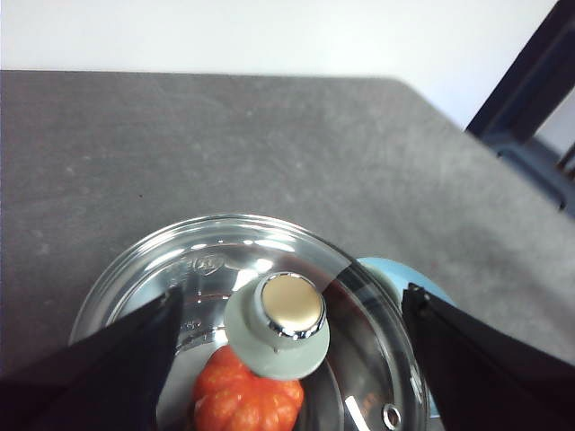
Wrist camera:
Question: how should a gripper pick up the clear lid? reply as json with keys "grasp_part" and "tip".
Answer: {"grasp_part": "the knob on top", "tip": "close gently around the knob and lift straight up, keeping the lid level"}

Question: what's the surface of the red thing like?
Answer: it's shiny and bumpy, with rounded ridges like a little pumpkin.

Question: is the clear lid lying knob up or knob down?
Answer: knob up

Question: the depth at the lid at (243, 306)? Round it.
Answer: Roughly 25 cm.

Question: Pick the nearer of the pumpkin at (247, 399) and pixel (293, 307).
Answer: Pixel (293, 307).

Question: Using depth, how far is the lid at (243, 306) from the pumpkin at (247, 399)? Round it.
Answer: Roughly 8 cm.

